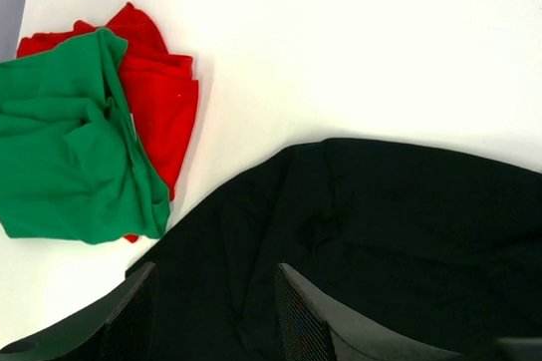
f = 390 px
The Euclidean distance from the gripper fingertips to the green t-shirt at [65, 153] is thirty-three centimetres.
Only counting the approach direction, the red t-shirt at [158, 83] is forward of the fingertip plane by twenty-nine centimetres.
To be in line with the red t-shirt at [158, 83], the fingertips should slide six centimetres to the left.
